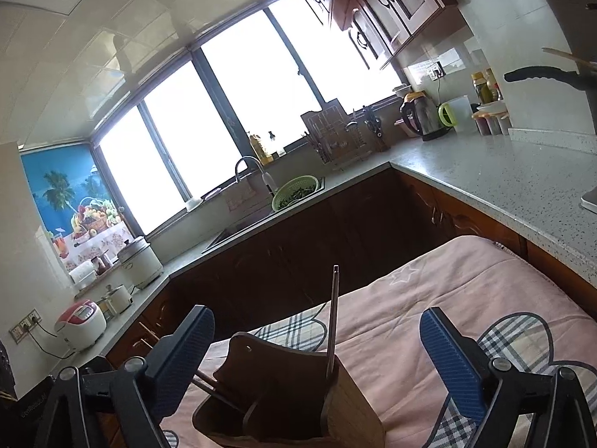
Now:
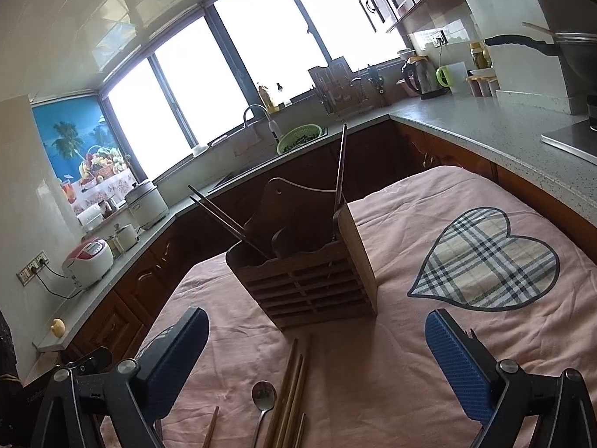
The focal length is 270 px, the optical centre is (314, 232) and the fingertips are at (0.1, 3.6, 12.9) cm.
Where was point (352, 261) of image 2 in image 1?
out of view
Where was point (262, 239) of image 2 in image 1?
[239, 394]
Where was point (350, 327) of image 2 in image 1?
out of view
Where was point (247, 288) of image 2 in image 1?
[224, 447]
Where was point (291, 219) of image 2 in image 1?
[270, 384]
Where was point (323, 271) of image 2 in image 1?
out of view
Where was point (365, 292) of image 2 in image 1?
out of view
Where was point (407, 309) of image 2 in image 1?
out of view
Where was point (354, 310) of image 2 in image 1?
out of view
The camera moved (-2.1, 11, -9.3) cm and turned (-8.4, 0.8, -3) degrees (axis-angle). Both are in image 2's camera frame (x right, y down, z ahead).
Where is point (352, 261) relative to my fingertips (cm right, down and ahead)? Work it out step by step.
Same point in image 1: out of view, so can't triangulate
Depth by eye ≈ 26.3 cm
Right of the camera = (x − centre x) × depth / focal length = (352 − 314) × 26.3 / 270 = 3.7 cm
Down from the camera = (y − centre y) × depth / focal length = (261 − 232) × 26.3 / 270 = 2.8 cm
Offset = (right, down, depth) − fingertips = (3.7, 2.8, 26.3) − (0.1, 3.6, 12.9) = (3.6, -0.8, 13.4) cm
Between the fingers? no
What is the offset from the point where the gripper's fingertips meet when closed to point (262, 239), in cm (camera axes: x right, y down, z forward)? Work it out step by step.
Same point in image 1: (239, 394)
Lens distortion: too large to triangulate
Depth by eye ≈ 33.2 cm
Right of the camera = (x − centre x) × depth / focal length = (262 − 314) × 33.2 / 270 = -6.4 cm
Down from the camera = (y − centre y) × depth / focal length = (239 − 232) × 33.2 / 270 = 0.9 cm
Offset = (right, down, depth) − fingertips = (-6.4, 0.9, 33.2) − (0.1, 3.6, 12.9) = (-6.5, -2.7, 20.3) cm
Between the fingers? no
